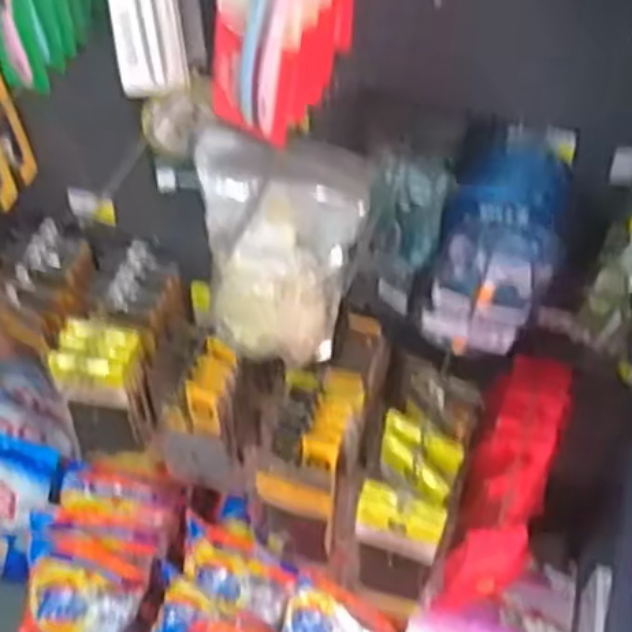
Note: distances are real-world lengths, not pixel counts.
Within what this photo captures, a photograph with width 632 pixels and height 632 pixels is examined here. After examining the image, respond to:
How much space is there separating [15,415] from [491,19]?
950 millimetres

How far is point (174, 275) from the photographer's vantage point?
1080 mm

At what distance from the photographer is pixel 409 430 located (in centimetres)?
95.7

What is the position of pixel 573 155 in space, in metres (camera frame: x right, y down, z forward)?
(0.225, -0.140, 0.805)

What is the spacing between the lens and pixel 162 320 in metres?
1.069

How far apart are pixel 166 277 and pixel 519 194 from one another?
0.481 metres

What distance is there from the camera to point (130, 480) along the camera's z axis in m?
1.305

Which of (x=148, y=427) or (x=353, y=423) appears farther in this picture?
(x=148, y=427)

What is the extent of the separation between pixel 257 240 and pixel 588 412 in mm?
635

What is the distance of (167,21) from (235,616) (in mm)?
828

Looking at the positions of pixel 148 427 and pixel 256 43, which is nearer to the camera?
pixel 256 43

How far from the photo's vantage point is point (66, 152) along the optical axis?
3.417 feet

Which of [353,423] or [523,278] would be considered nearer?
[523,278]

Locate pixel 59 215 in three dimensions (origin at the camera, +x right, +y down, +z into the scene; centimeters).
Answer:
(-31.5, -12.2, 107.3)

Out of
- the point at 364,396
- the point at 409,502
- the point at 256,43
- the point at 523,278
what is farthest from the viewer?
the point at 364,396

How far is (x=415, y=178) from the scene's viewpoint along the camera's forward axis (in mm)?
776

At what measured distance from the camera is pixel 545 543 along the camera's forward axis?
48.99 inches

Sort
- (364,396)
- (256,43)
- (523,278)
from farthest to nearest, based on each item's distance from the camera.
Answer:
(364,396), (523,278), (256,43)

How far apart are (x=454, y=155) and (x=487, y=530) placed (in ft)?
1.215

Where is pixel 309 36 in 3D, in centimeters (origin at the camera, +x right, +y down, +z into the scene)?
(-0.6, -20.8, 67.6)

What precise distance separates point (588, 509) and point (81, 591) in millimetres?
725

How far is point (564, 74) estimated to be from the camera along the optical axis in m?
0.771

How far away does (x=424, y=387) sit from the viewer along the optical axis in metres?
0.972
